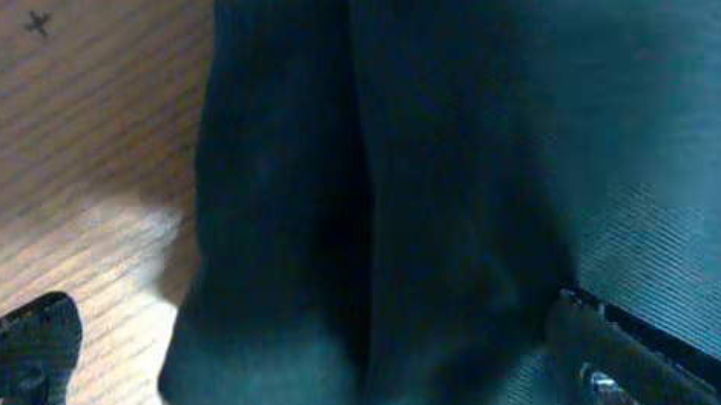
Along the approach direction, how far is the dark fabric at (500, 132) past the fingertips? 1.5 centimetres
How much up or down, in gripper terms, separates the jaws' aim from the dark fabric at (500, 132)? up by 3.2 centimetres
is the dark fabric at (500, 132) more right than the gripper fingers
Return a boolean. true
